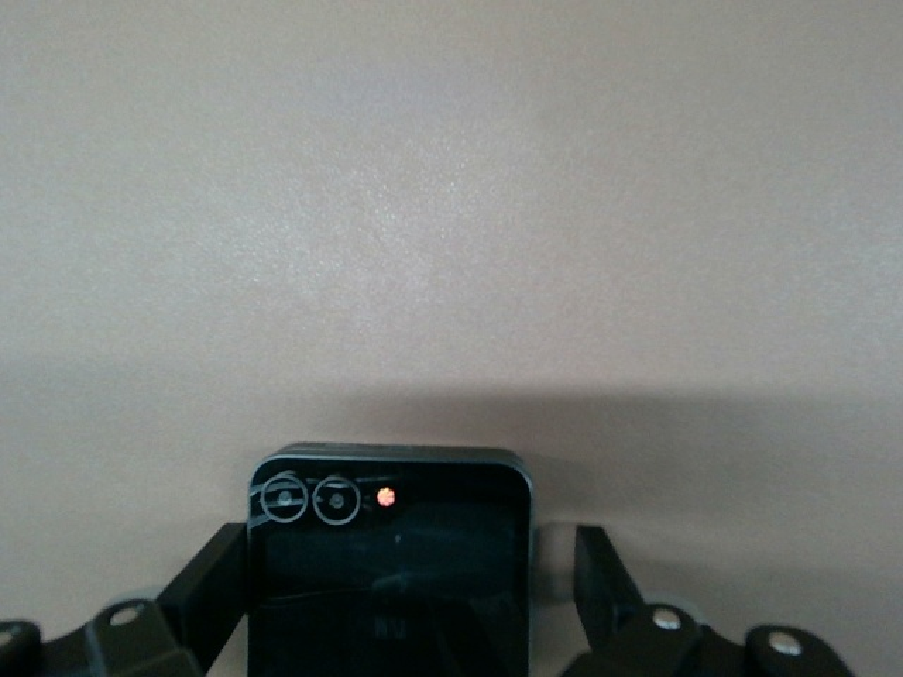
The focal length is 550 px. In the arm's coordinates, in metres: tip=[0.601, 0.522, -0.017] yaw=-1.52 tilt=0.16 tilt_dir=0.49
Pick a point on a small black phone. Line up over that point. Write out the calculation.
Small black phone: at (391, 563)
Where the gripper would land: (419, 539)
Offset right in the picture ~ -0.003 m
Offset up in the picture ~ 0.004 m
Picture right, in the arm's axes = (cos(yaw), sin(yaw)) = (cos(-1.52), sin(-1.52)) = (0.051, -0.999)
Picture up, in the arm's axes = (-sin(yaw), cos(yaw)) = (0.999, 0.051)
Move = offset right * picture right + offset up * picture up = -0.003 * (0.051, -0.999) + 0.004 * (0.999, 0.051) = (0.004, 0.003) m
New position = tip + move = (0.601, 0.522) + (0.004, 0.003) = (0.605, 0.525) m
Length of the move = sqrt(0.004**2 + 0.003**2) = 0.005 m
Lined up already (within 0.02 m)? 0.005 < 0.02, so yes
